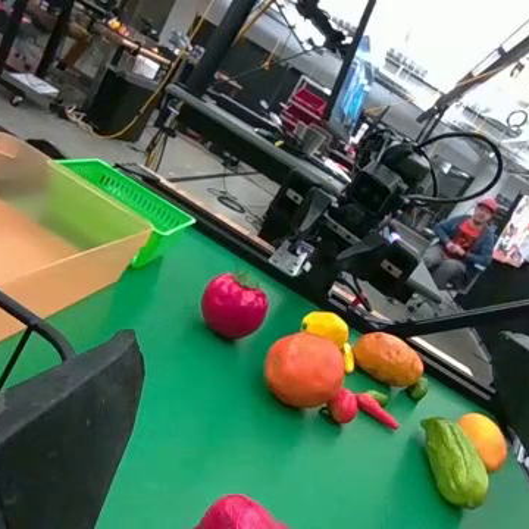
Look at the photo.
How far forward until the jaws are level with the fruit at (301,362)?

11.3 inches

